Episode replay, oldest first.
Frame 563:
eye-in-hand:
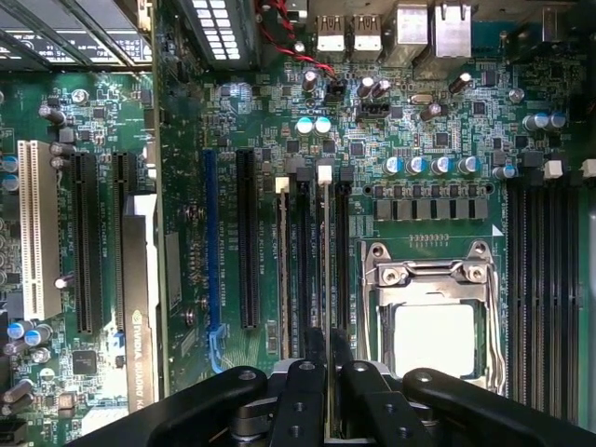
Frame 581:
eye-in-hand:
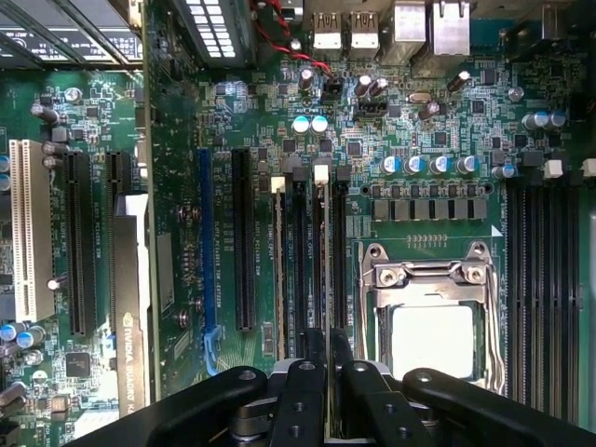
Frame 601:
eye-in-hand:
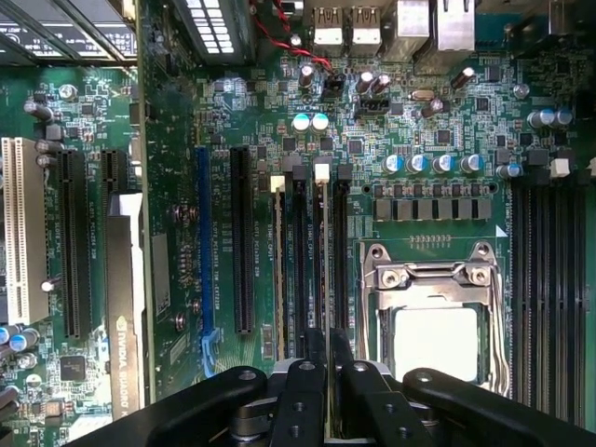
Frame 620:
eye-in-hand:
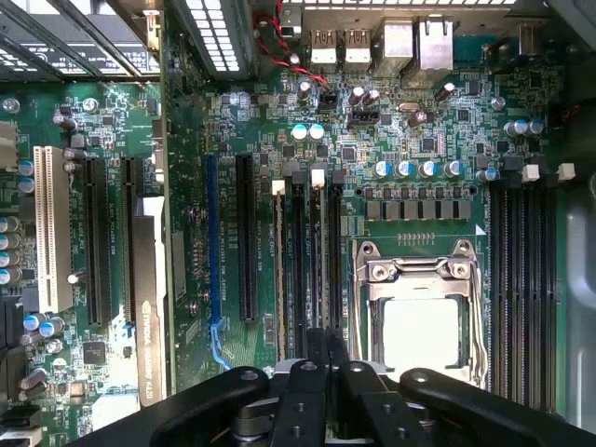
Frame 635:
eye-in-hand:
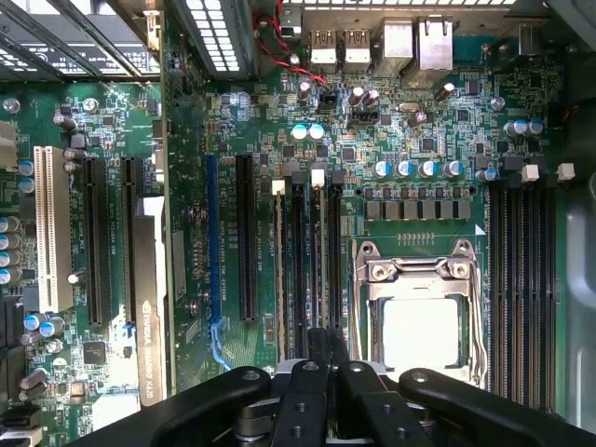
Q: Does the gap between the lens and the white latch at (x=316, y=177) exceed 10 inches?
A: No.
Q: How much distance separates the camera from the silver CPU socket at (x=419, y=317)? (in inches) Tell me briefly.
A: About 8.0 inches.
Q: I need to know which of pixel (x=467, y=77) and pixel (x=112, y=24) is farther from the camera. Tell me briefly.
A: I think pixel (x=467, y=77).
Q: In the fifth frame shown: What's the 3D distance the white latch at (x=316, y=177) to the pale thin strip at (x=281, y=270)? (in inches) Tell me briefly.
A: Looks like 2.1 inches.
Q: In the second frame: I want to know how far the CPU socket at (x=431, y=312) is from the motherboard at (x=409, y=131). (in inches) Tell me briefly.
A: Just about 3.7 inches.
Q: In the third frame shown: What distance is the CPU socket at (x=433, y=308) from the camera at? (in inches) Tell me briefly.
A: About 7.2 inches.
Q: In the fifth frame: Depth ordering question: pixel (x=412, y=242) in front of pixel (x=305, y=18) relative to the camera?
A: No.
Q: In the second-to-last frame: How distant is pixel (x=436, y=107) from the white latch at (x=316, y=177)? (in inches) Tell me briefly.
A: They're about 3.3 inches apart.
